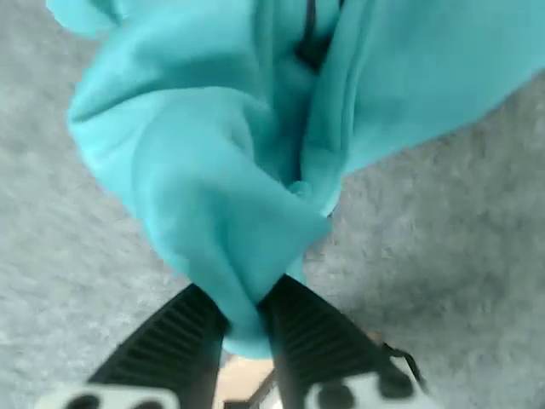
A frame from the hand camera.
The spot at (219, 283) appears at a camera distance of 11 cm.
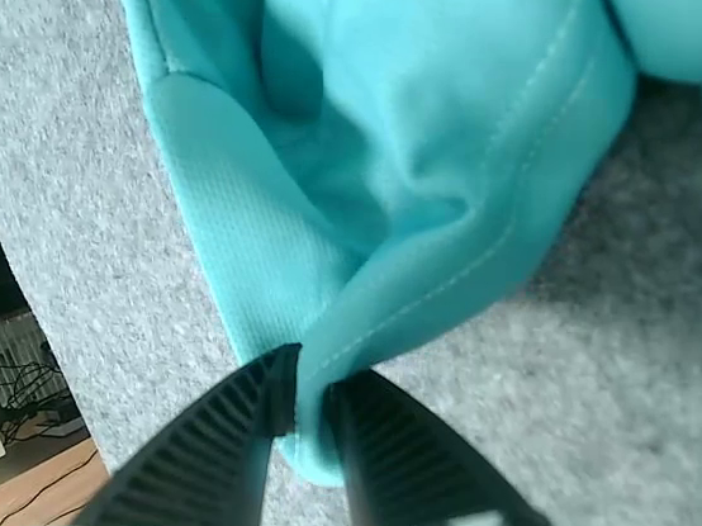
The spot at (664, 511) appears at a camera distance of 12 cm.
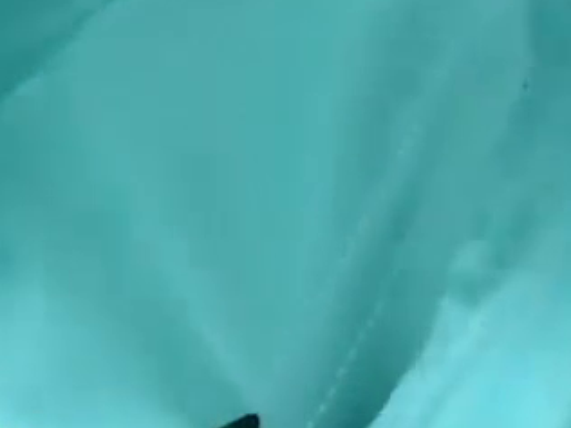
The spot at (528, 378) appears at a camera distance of 18 cm.
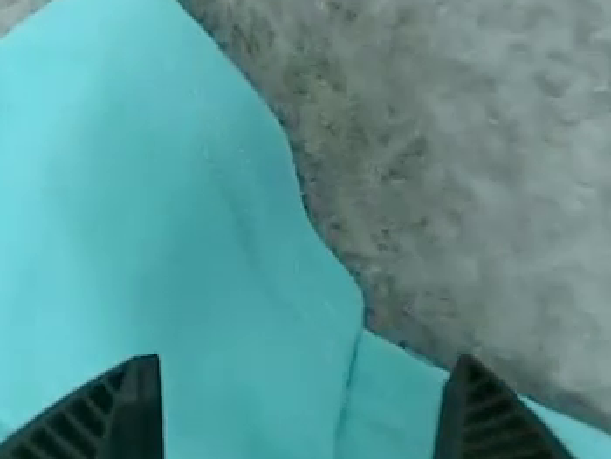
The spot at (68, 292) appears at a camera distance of 17 cm.
